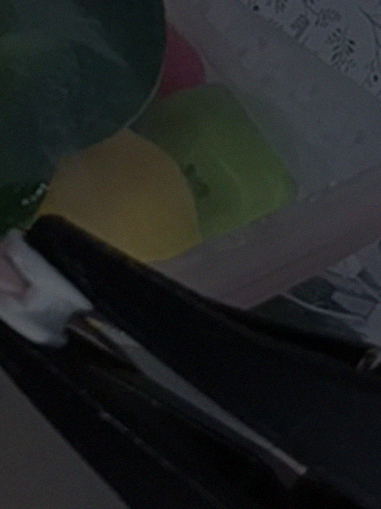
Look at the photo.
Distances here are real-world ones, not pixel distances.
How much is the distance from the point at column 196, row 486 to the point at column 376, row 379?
0.026 m
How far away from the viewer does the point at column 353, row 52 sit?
0.565 m
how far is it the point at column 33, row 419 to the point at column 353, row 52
0.449 m
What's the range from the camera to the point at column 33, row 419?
0.586 m
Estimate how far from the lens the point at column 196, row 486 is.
0.077 m
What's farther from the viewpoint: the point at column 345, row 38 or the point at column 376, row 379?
the point at column 345, row 38
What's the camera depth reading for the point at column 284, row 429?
0.077 m
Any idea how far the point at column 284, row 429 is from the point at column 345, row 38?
0.535 m
